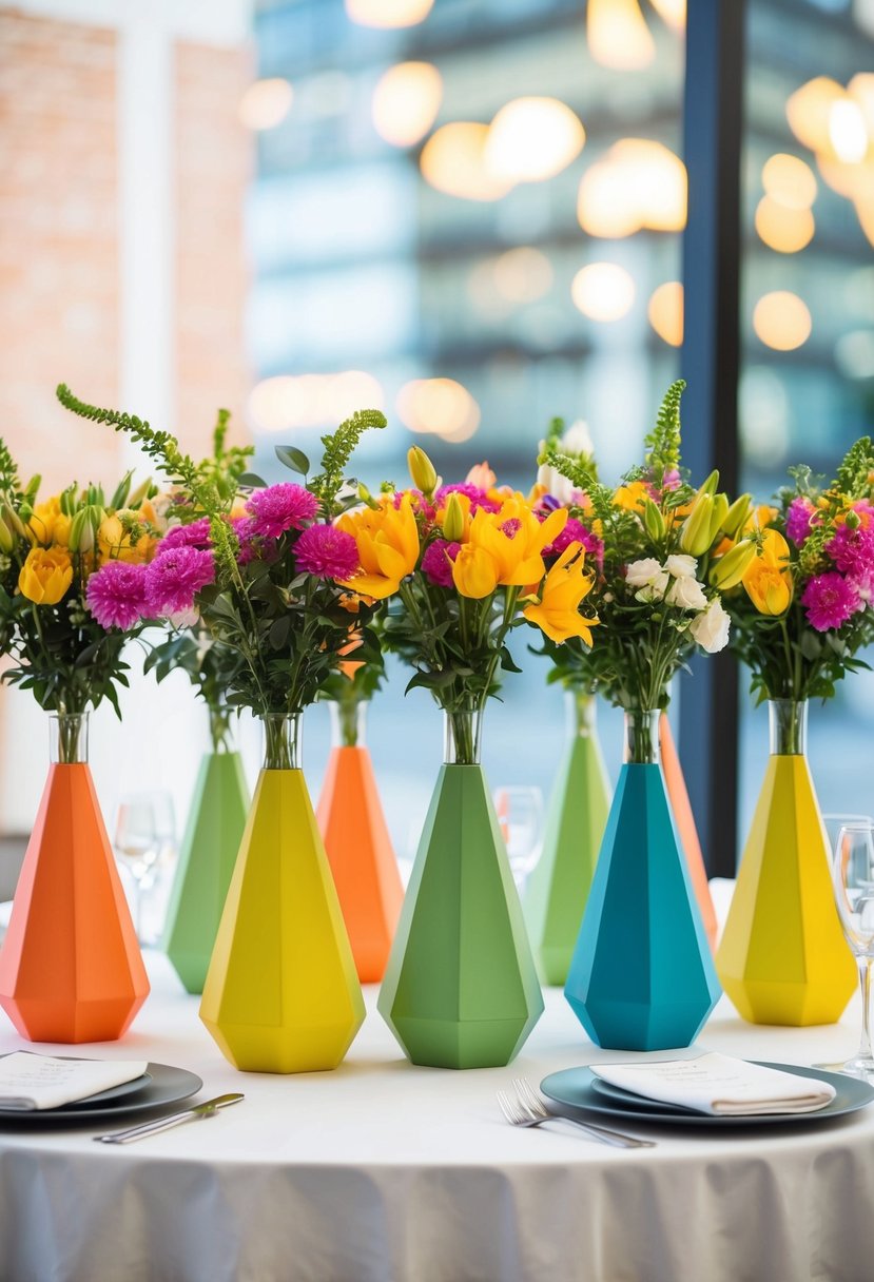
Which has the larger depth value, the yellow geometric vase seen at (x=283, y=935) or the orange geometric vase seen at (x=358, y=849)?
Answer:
The orange geometric vase
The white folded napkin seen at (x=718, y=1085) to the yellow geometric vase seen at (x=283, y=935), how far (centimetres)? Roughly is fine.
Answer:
39 cm
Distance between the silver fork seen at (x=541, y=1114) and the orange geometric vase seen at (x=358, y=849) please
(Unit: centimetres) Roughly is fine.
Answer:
53 cm
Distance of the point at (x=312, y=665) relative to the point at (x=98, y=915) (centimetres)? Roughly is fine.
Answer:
32 cm
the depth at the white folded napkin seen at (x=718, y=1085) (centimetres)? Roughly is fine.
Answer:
176 cm
